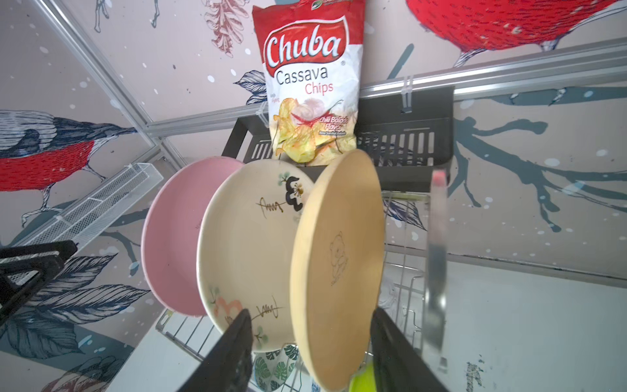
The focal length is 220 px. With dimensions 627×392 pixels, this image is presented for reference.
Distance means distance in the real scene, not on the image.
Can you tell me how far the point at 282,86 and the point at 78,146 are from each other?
59.9cm

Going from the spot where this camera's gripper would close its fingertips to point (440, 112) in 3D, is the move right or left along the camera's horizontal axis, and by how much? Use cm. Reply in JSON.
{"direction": "right", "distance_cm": 19.7}

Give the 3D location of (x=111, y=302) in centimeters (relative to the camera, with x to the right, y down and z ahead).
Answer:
(-58.5, 29.9, 63.9)

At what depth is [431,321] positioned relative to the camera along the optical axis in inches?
5.70

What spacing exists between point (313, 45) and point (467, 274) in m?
0.558

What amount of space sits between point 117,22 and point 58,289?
617 millimetres

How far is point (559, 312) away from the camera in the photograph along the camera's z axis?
1.382 feet

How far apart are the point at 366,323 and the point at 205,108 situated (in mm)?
591

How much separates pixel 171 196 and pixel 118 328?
27.28 inches

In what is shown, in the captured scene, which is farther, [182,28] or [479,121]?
[182,28]

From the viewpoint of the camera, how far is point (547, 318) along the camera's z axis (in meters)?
0.420

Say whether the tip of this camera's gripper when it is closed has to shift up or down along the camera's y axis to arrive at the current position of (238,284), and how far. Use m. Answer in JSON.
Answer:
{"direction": "down", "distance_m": 0.036}

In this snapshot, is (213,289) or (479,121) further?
(479,121)

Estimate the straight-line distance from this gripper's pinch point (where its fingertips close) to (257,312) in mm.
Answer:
164

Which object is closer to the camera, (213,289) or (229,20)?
(213,289)

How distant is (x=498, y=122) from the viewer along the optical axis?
14.19 inches

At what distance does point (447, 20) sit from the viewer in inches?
11.96

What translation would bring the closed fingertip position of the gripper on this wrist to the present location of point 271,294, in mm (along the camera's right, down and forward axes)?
(-46, 59, 158)

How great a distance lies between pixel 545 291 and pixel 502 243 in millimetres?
106

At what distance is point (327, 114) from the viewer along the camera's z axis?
0.327 m

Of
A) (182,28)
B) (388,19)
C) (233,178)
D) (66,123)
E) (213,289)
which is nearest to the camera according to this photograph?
(213,289)

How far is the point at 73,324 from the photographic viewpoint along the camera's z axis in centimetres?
57.1

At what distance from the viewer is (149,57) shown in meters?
0.531

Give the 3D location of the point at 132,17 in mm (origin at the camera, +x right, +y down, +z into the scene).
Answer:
(-390, -357, 476)

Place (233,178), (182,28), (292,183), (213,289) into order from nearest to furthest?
(213,289), (233,178), (292,183), (182,28)

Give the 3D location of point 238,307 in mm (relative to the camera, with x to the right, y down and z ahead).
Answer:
(-72, 105, 216)

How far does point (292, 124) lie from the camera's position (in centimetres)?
36.2
